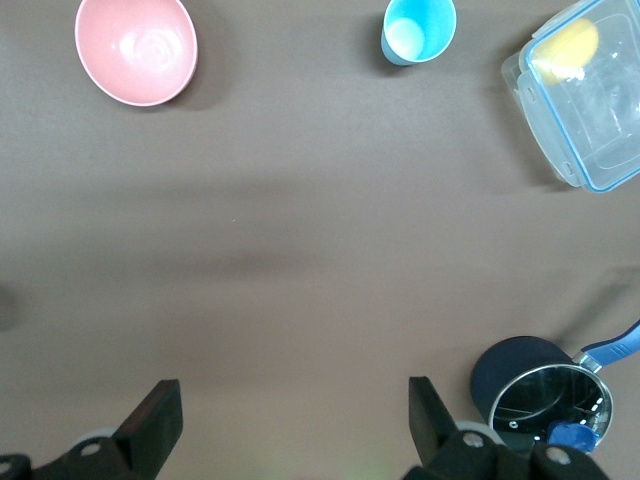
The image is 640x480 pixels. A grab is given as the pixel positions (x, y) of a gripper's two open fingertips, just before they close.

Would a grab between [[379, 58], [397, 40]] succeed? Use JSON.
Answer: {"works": true}

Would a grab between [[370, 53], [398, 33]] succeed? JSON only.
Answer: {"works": true}

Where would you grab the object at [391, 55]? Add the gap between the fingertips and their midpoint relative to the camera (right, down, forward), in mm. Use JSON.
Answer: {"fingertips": [[384, 63], [399, 45]], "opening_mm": 26, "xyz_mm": [83, -223, 460]}

